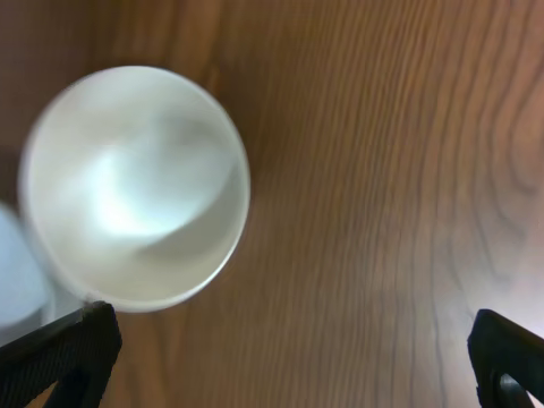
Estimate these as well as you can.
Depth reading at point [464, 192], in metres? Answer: It's 0.196 metres away.
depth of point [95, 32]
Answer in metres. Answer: Looks like 0.229 metres.
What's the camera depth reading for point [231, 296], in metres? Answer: Somewhere near 0.222 metres.
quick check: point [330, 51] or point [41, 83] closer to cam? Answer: Going with point [330, 51].
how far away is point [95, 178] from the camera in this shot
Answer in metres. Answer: 0.228 metres, roughly.
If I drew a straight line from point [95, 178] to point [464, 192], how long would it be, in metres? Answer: Straight line: 0.215 metres.
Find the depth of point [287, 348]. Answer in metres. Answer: 0.218 metres, roughly.
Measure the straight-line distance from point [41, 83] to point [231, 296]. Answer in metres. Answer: They're about 0.180 metres apart.
